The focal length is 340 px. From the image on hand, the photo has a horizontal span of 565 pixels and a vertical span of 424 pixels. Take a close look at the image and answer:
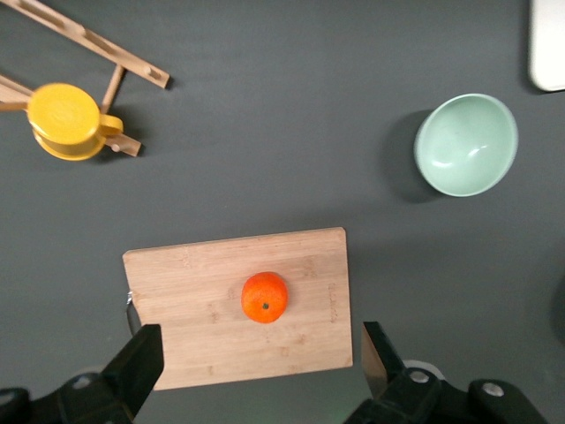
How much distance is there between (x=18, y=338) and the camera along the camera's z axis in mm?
530

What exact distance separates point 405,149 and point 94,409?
49.2 cm

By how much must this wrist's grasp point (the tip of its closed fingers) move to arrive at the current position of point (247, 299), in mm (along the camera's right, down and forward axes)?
(-41, 53, 304)

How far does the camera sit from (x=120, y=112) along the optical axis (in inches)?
18.27

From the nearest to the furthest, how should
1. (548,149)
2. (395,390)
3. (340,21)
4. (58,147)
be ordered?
(395,390) < (58,147) < (340,21) < (548,149)

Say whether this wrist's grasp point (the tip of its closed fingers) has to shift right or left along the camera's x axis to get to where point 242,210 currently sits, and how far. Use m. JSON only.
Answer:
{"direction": "left", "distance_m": 0.053}

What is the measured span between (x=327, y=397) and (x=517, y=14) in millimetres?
650

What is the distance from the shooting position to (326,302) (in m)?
0.53

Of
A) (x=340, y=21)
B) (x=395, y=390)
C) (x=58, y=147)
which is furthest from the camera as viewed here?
(x=340, y=21)

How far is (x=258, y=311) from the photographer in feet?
1.54

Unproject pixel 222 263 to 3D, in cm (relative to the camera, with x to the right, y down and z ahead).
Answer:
(-9.4, 7.1, 51.1)

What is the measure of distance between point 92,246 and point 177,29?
328mm

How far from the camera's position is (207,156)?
48.5 cm

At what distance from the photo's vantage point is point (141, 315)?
0.52 m

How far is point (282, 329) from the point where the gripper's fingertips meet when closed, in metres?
0.40

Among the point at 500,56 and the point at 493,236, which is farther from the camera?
the point at 493,236

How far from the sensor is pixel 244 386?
0.57m

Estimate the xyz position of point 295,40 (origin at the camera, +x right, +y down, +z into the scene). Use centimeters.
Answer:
(1.4, -23.6, 45.7)

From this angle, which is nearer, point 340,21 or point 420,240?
point 340,21

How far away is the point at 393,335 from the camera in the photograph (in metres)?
0.57

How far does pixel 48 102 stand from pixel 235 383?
48.4cm

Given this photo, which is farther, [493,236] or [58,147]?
[493,236]

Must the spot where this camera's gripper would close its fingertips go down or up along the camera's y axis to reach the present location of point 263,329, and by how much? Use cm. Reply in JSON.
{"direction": "down", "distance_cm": 11.7}

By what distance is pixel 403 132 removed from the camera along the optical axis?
494mm

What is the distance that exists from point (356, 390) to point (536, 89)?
0.55 m

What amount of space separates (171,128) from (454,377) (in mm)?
622

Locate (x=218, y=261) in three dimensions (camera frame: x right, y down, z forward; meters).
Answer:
(-0.099, 0.069, 0.510)
